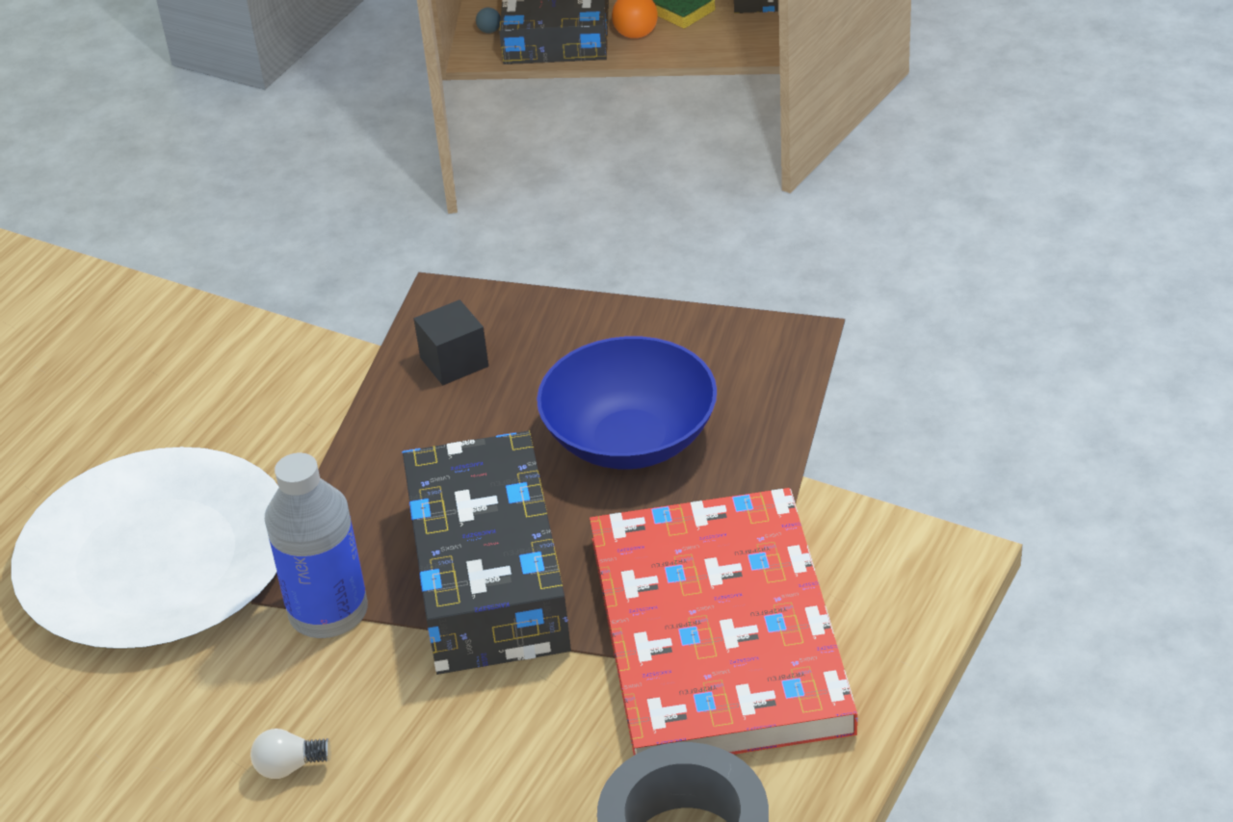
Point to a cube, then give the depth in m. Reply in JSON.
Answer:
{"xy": [451, 342], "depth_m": 1.777}

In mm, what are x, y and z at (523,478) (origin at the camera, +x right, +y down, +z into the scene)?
(-70, 51, 1622)

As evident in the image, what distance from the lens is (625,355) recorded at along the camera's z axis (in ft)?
5.79

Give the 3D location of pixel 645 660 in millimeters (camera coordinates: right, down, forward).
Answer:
(21, 178, 1528)

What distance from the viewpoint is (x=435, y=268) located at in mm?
2943

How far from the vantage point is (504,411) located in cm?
177.2

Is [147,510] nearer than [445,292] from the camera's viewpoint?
Yes

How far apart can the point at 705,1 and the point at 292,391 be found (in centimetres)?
169.6

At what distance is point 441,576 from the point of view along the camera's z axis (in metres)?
1.55

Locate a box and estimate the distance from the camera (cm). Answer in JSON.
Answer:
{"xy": [485, 553], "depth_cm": 156.6}

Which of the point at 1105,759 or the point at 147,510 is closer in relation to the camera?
the point at 147,510

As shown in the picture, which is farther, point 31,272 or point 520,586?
point 31,272

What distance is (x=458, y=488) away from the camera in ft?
5.31

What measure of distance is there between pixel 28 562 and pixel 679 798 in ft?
1.82

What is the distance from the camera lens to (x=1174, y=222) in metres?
2.91

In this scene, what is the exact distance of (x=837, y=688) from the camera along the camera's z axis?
149.7cm

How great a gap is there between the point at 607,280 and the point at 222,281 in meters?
0.53

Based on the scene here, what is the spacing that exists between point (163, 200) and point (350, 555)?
65.25 inches

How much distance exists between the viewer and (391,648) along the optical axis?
1.59 m
